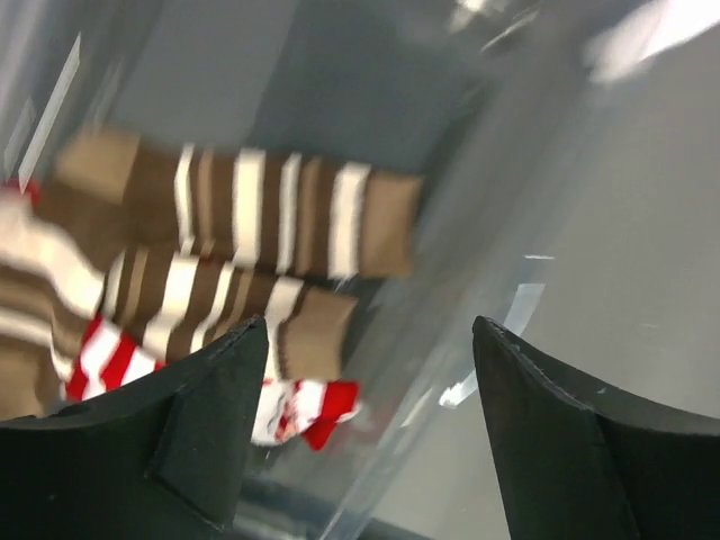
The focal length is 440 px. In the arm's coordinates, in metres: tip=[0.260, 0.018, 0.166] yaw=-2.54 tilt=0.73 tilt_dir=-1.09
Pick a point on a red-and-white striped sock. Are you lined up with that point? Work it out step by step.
Red-and-white striped sock: at (96, 358)
Spot straight below the gripper: (347, 268)
Offset right in the image ~ -0.149 m
Offset up in the image ~ -0.046 m
Image right, in the arm's axes = (cos(yaw), sin(yaw)) = (cos(-2.54), sin(-2.54)) = (-0.824, -0.566)
Image up, in the arm's axes = (-sin(yaw), cos(yaw)) = (0.566, -0.824)
Move = offset right * image right + offset up * image up = -0.149 * (-0.824, -0.566) + (-0.046) * (0.566, -0.824) = (0.097, 0.122) m
Target = tip + move = (0.260, 0.018) + (0.097, 0.122) = (0.357, 0.140) m
Length of the move = sqrt(0.097**2 + 0.122**2) = 0.156 m
Lined up (within 0.02 m)? 0.156 >= 0.02, so no
